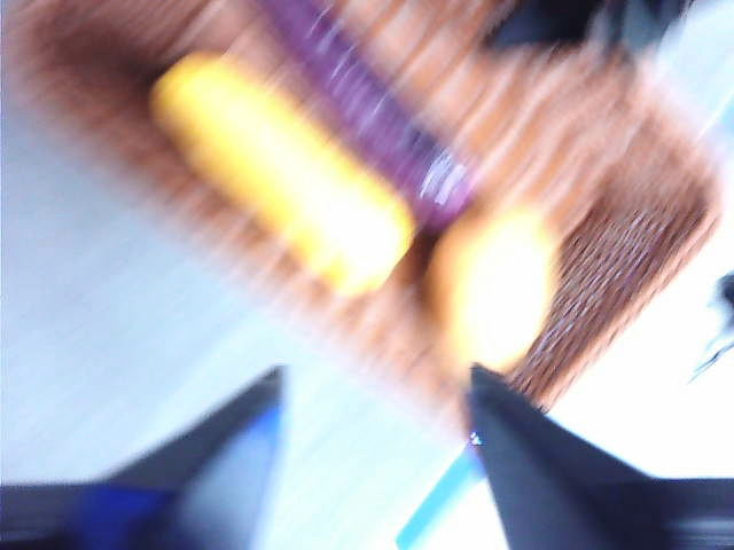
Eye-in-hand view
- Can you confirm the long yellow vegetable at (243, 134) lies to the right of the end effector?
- No.
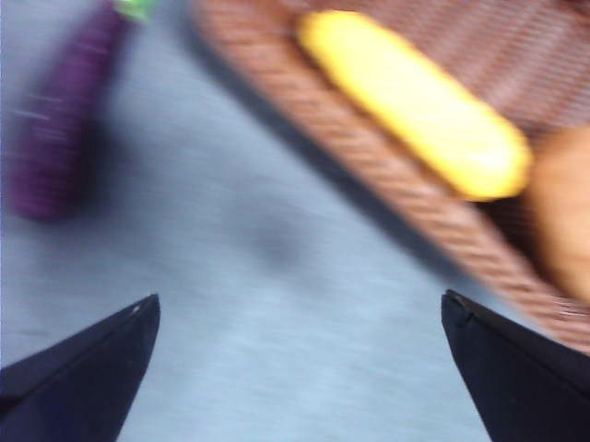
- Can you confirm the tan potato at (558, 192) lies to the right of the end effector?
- Yes.
